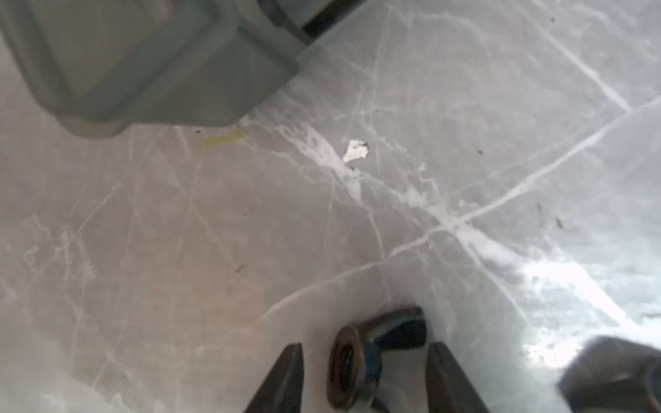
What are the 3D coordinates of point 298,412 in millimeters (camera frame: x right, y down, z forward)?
(-8, 50, 95)

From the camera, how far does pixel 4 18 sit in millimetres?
64

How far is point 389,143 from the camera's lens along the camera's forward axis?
0.309 feet

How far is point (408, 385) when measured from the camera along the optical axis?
4.05 inches

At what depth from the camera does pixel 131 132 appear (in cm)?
11.9

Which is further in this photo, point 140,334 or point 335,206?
point 140,334

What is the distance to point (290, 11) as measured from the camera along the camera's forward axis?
0.060m

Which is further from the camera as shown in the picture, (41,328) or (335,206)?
(41,328)

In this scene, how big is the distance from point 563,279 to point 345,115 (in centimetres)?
7.3

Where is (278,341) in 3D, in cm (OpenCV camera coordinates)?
(-1.6, 3.9, 11.3)

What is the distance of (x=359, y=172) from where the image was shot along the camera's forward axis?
9.8 cm

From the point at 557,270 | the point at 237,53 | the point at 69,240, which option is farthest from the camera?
the point at 69,240

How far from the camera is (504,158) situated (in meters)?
0.086

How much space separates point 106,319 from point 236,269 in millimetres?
55

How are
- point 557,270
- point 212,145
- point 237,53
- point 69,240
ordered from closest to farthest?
point 237,53
point 557,270
point 212,145
point 69,240

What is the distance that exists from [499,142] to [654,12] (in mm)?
46

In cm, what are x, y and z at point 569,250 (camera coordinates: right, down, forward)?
(6.3, 1.1, 8.4)

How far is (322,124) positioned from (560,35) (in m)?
0.067

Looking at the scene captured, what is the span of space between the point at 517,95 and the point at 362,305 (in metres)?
0.071

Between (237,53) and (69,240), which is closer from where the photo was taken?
(237,53)

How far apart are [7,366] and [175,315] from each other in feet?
0.259

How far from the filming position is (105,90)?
0.060 meters

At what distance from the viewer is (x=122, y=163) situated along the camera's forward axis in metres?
0.122
